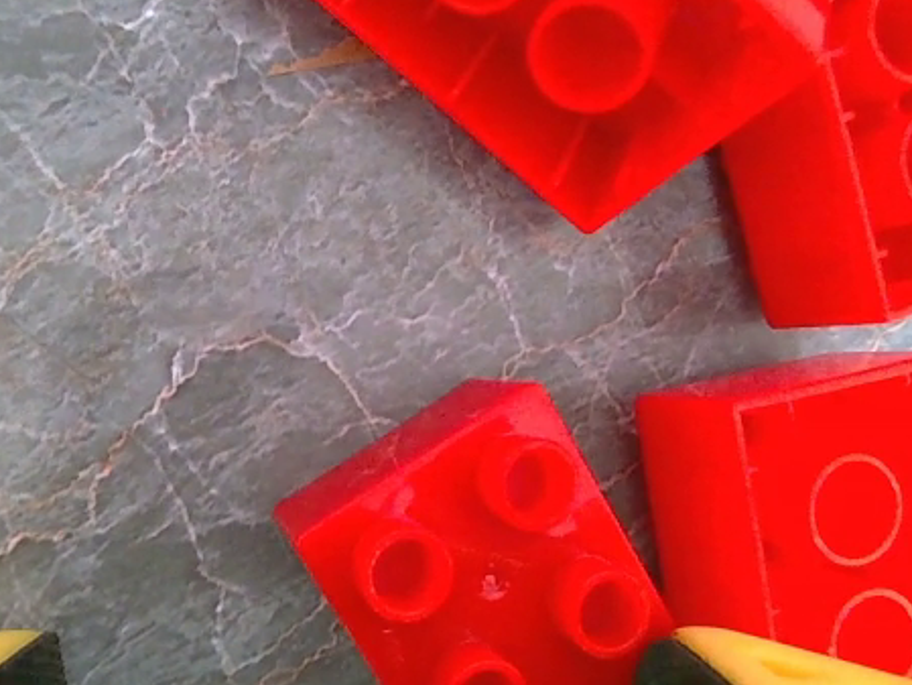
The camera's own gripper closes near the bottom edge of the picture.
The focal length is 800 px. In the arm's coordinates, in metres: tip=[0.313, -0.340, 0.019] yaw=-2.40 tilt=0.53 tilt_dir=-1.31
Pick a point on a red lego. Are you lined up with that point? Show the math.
Red lego: pixel (474, 562)
Spot straight below the gripper: (355, 665)
Gap right in the image ≈ 0.010 m
Gap up in the image ≈ 0.014 m
Image right, in the arm's axes = (cos(yaw), sin(yaw)) = (cos(-2.40), sin(-2.40)) = (-0.737, -0.675)
Image up, in the arm's axes = (-sin(yaw), cos(yaw)) = (0.675, -0.737)
Move = gap right · image right + gap up · image up = 0.010 · (-0.737, -0.675) + 0.014 · (0.675, -0.737) = (0.002, -0.017) m
Goal = tip + move = (0.313, -0.340) + (0.002, -0.017) = (0.315, -0.357) m
Length of the move = √(0.002² + (-0.017)²) = 0.017 m
Lined up (within 0.02 m)? 0.017 < 0.02, so yes
